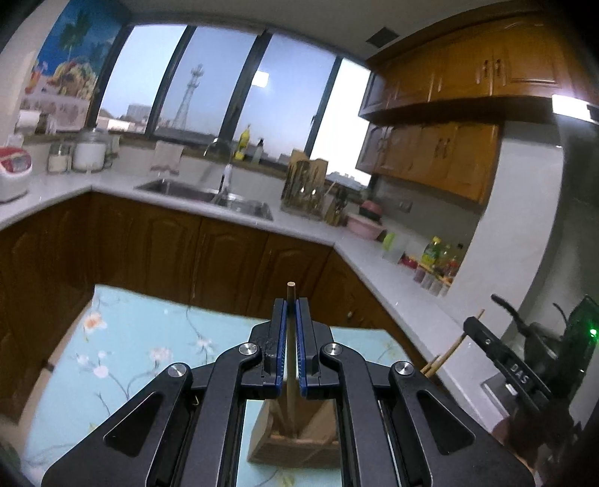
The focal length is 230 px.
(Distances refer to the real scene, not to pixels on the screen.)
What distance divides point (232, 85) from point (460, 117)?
1579 mm

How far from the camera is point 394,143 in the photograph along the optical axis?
127.4 cm

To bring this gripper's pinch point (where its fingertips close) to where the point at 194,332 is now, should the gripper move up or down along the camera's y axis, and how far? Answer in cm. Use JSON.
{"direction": "down", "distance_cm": 14.0}

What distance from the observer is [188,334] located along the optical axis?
41.0cm

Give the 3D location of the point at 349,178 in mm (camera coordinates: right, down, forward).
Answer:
(510, -566, 1845)

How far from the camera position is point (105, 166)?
1.24m

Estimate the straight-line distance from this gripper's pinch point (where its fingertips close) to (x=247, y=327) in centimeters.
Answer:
40.3

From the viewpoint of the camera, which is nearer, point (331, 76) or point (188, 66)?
point (188, 66)

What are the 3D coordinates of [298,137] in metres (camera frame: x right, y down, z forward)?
(0.084, -0.863, 1.700)

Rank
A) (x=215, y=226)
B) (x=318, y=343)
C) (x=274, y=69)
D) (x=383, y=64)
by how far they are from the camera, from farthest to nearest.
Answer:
1. (x=274, y=69)
2. (x=383, y=64)
3. (x=215, y=226)
4. (x=318, y=343)

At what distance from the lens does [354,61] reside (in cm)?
144.5

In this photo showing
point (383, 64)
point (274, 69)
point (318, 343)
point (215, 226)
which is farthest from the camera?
point (274, 69)

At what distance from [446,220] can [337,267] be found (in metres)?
0.71

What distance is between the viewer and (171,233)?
1082mm

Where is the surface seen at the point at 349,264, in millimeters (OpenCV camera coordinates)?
(280, 83, 1041)

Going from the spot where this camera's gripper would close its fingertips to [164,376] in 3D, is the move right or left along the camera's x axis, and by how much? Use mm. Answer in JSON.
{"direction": "left", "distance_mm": 40}

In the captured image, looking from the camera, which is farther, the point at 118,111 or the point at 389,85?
the point at 118,111

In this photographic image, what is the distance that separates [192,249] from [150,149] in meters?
0.91

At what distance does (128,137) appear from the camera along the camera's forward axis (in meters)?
1.30

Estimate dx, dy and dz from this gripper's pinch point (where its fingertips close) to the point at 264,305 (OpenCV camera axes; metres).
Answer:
(-0.142, 0.318, 1.209)

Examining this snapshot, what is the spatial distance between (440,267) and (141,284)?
1.68 meters

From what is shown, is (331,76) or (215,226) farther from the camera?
(331,76)

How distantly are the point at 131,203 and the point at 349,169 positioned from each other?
64.11 inches

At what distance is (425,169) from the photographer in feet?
3.24

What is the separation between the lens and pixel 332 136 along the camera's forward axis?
5.644 ft

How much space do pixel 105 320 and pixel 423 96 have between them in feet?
4.96

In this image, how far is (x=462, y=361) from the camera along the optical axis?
0.47 m
